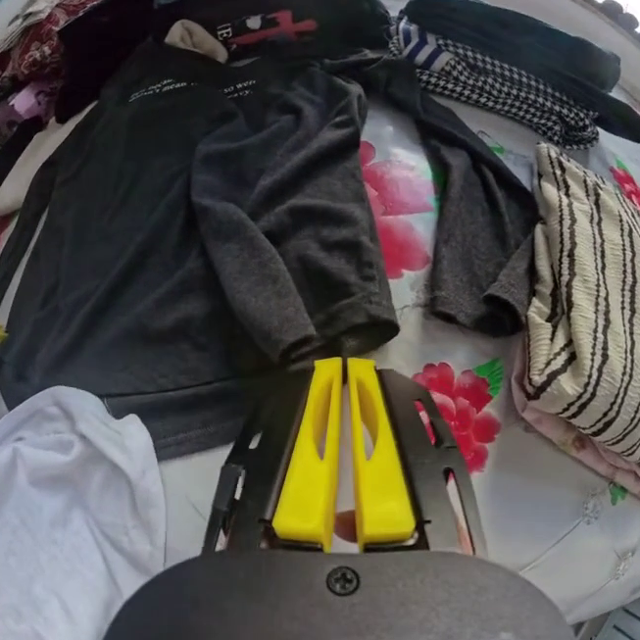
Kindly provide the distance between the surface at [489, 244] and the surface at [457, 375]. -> Straight-line distance, the surface at [489, 244] to the surface at [457, 375]: 11.2 centimeters.
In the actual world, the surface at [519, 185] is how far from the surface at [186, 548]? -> Measured point to point, the surface at [519, 185] and the surface at [186, 548] are 42.7 centimeters apart.
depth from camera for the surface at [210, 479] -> Measured from the camera, the surface at [210, 479] is 15.9 centimeters away.
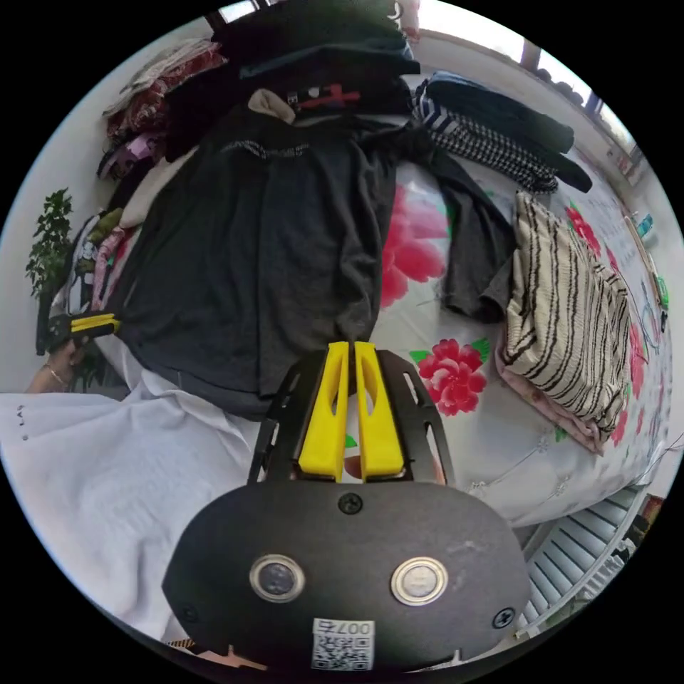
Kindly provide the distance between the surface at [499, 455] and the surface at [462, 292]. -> Straight-line distance, the surface at [499, 455] to the surface at [462, 292]: 19.4 centimeters.
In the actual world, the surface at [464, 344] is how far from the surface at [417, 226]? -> Measured point to point, the surface at [464, 344] and the surface at [417, 226] are 15.8 centimeters apart.
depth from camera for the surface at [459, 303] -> Measured from the camera, the surface at [459, 303] is 18.6 centimeters away.
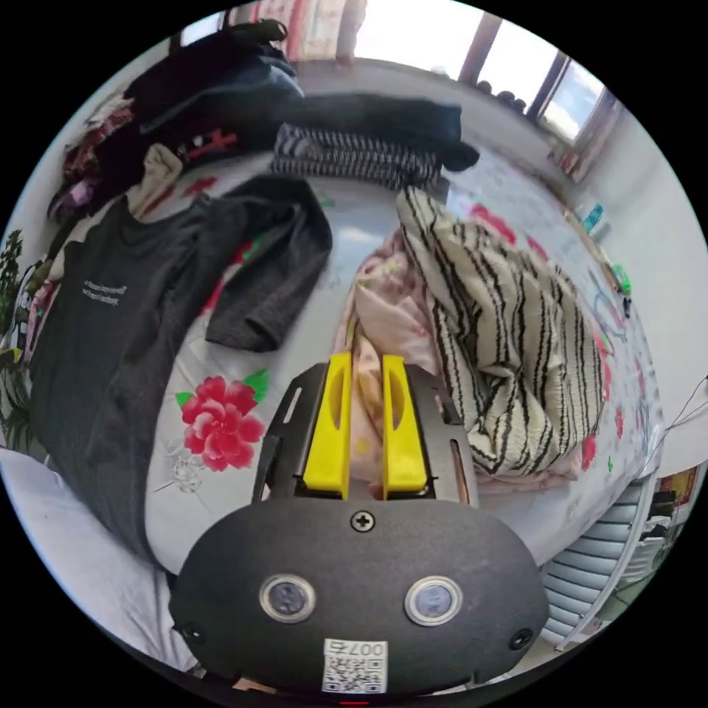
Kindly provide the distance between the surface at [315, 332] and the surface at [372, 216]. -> Straight-line distance, the surface at [315, 332] to the surface at [372, 216]: 20.2 centimeters.
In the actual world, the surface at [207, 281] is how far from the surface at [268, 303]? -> Measured point to point, the surface at [207, 281] and the surface at [268, 303] are 8.6 centimeters apart.
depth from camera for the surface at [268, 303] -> Measured from the camera, the surface at [268, 303] is 17.3 centimeters away.
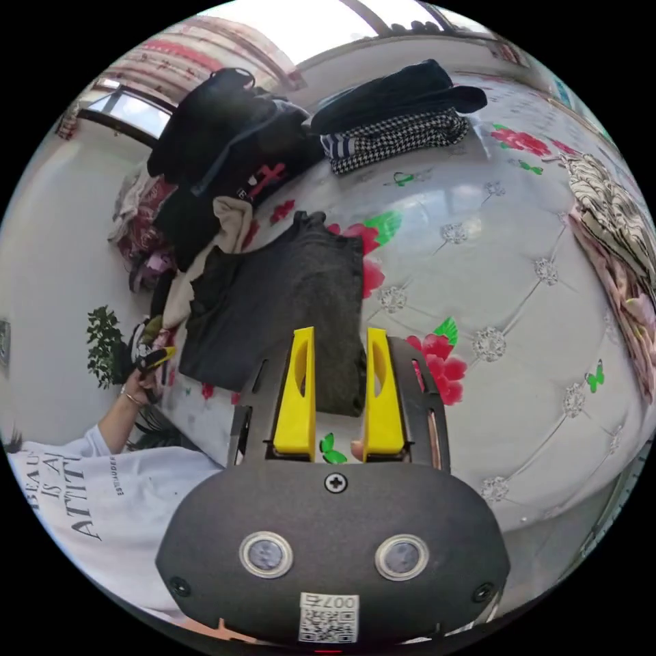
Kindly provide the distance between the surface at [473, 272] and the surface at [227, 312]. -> Straight-line distance, the surface at [473, 272] to the surface at [227, 312]: 44.7 centimeters.
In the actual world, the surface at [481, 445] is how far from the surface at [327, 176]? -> Measured point to point, the surface at [481, 445] and the surface at [327, 176] are 55.3 centimeters apart.
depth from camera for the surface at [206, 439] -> Measured from the camera, the surface at [206, 439] is 33.7 centimeters away.
